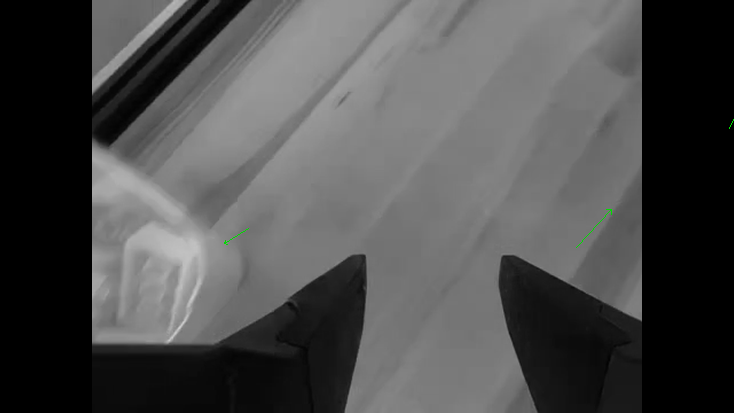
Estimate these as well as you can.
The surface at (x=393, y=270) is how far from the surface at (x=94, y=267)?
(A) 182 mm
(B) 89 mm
A
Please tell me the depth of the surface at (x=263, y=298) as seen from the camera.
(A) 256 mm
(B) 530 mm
A
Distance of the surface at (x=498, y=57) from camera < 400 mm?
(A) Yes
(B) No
A
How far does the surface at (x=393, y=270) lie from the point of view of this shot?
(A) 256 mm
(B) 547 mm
A
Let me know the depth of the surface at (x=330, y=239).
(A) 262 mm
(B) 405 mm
A
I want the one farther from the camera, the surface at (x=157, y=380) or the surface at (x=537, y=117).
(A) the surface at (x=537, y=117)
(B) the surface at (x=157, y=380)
A
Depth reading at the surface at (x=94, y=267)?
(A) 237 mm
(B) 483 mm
A
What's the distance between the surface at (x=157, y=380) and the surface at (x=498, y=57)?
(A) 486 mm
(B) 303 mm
B
